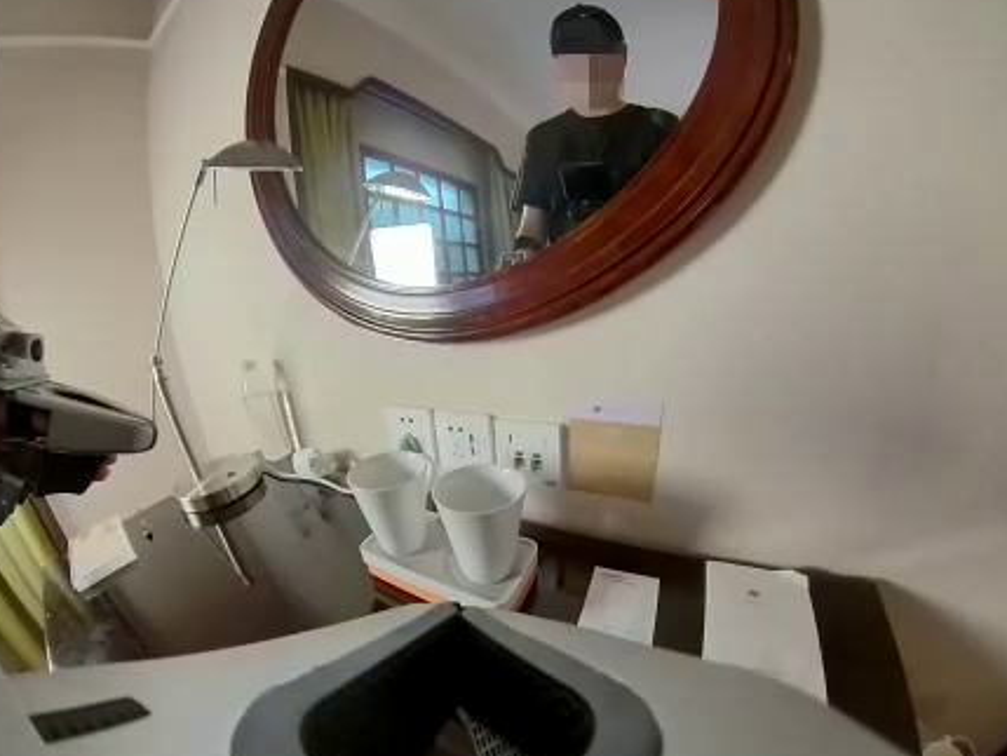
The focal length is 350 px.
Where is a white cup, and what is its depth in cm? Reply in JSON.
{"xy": [477, 501], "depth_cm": 34.4}
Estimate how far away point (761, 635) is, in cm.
23.2
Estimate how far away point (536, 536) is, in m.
0.429
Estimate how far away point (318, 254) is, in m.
0.494
